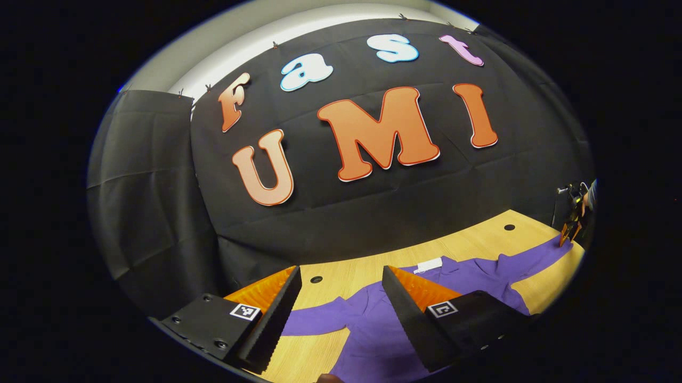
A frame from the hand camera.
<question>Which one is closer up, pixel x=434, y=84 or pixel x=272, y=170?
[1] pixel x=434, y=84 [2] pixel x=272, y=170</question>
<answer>1</answer>
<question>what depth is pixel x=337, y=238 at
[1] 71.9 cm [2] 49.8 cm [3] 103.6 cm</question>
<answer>1</answer>
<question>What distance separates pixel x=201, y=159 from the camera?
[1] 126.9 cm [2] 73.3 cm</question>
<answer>2</answer>
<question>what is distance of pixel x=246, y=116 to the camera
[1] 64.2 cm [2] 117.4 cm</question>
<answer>1</answer>
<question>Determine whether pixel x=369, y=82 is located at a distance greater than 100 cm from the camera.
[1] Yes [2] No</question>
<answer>2</answer>
